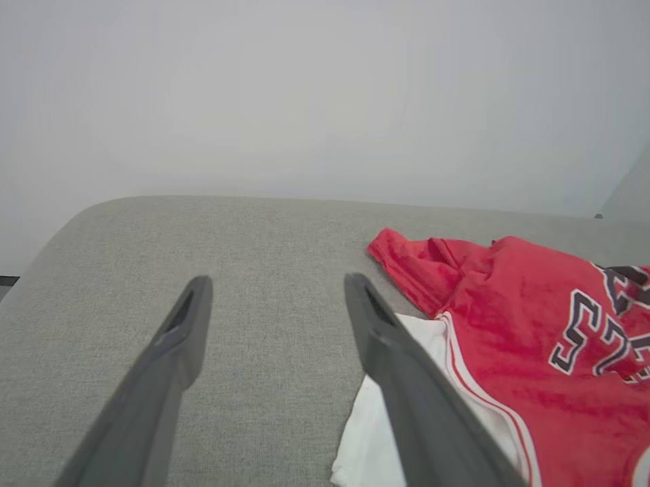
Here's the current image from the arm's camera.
the spot at pixel (462, 118) or the spot at pixel (575, 405) nearer to camera -> the spot at pixel (575, 405)
Which is at a greater distance from the camera, the spot at pixel (454, 24) or the spot at pixel (521, 128)? -> the spot at pixel (521, 128)
Is it the spot at pixel (612, 147) or the spot at pixel (514, 225) that's farther from the camera? -> the spot at pixel (612, 147)
Calculate the distance from the spot at pixel (521, 128) to the spot at pixel (612, 147). I need it in cm. -> 22.6cm
